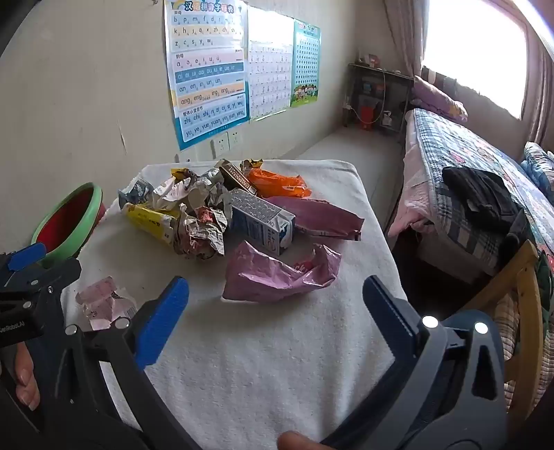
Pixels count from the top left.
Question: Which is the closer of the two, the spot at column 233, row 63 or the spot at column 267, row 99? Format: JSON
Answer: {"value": "spot at column 233, row 63"}

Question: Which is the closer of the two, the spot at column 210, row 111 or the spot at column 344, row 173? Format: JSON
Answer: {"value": "spot at column 344, row 173"}

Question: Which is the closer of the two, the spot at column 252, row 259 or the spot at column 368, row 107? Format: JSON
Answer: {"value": "spot at column 252, row 259"}

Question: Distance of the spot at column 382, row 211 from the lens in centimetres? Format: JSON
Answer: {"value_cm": 107.1}

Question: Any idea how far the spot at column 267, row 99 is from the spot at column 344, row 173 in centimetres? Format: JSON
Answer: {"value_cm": 74.0}

